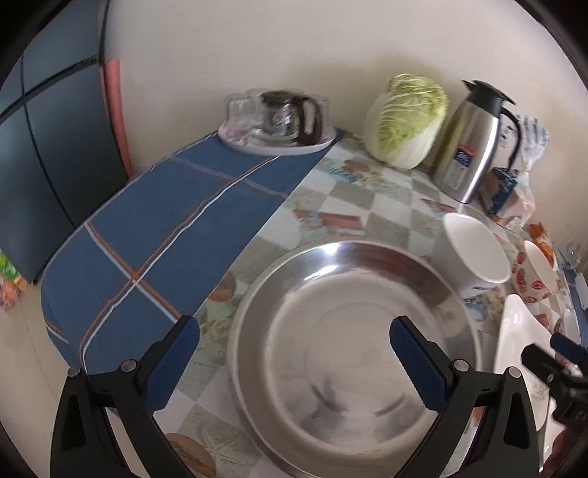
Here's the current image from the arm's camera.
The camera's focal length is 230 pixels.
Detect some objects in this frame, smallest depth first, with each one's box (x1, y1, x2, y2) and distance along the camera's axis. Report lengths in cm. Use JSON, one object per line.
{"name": "large stainless steel bowl", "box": [228, 240, 480, 478], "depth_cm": 16.3}
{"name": "white bowl", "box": [432, 213, 511, 299], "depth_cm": 26.5}
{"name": "clear glass cup", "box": [245, 88, 268, 129], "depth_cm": 41.6}
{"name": "clear glass cup", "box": [225, 94, 255, 132], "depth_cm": 41.9}
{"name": "white round tray", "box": [218, 124, 337, 156], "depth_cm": 43.5}
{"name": "clear glass cup", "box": [309, 94, 330, 137], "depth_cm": 43.7}

